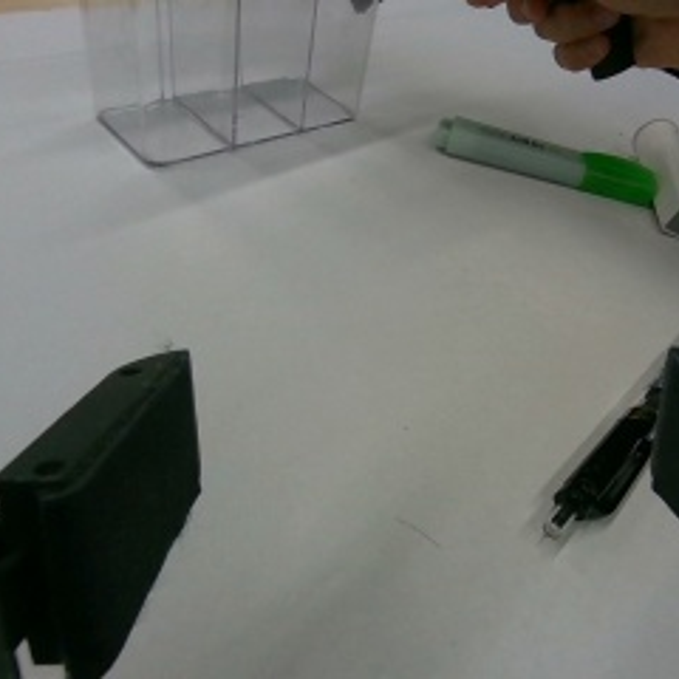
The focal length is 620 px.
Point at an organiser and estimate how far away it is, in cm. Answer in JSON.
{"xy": [222, 74], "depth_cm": 26.4}
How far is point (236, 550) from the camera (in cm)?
15.8
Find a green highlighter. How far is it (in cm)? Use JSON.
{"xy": [606, 176], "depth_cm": 32.7}
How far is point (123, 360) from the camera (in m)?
0.195
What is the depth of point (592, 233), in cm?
30.6
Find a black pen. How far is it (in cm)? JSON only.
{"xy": [592, 490], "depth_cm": 18.3}
